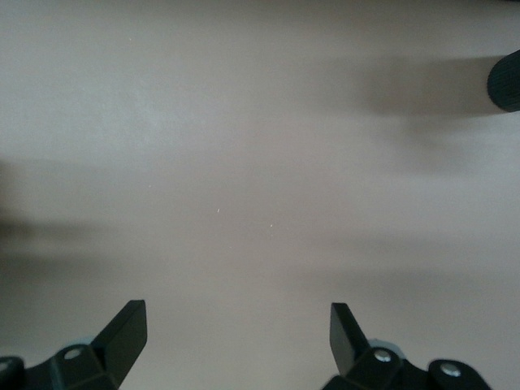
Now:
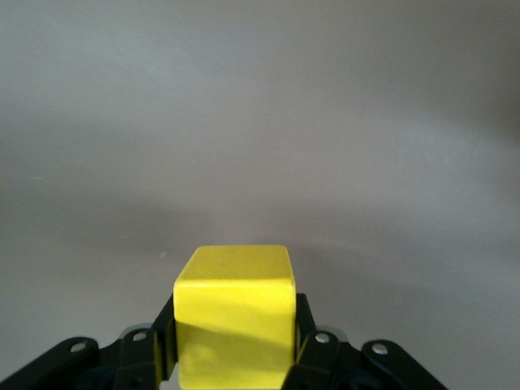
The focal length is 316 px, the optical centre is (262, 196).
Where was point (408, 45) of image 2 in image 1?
[310, 83]
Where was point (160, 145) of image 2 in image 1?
[207, 156]
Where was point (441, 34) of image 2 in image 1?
[323, 75]
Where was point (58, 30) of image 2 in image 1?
[150, 114]
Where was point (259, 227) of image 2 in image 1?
[263, 185]
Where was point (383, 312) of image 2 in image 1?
[336, 214]
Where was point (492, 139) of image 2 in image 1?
[362, 115]
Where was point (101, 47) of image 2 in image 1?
[171, 117]
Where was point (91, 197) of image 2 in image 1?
[177, 189]
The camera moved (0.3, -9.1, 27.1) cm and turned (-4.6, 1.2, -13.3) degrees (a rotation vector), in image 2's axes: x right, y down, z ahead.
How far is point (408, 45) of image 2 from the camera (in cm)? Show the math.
Same point in image 1: (310, 83)
Lens distortion: small
With the camera's turn undone = (310, 83) rotated by (4.6, -1.2, 13.3) degrees = (333, 68)
Parallax in x = 333 - 408 = -75 px
Pixels from centre = 333 - 262 = 71 px
Depth = (focal length * move right - pixels from centre * move ahead) / parallax = (316 * 0.3 - 71 * 27.1) / (-75) = (94.8 - 1924.1) / (-75) = -1829.3 / (-75) = 24.4 cm
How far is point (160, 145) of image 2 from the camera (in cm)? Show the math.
Same point in image 1: (207, 156)
Lens distortion: small
With the camera's turn undone = (207, 156) rotated by (4.6, -1.2, 13.3) degrees = (213, 117)
Parallax in x = 213 - 160 = 53 px
Pixels from centre = 213 - 262 = -49 px
Depth = (focal length * move right - pixels from centre * move ahead) / parallax = (316 * 0.3 - (-49) * 27.1) / 53 = (94.8 - (-1327.9)) / 53 = 1422.7 / 53 = 26.8 cm
